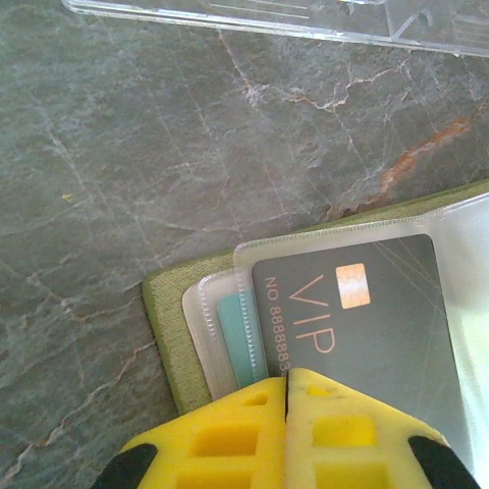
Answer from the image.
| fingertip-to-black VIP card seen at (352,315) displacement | Right by 2 cm, up by 1 cm, forward by 2 cm. |
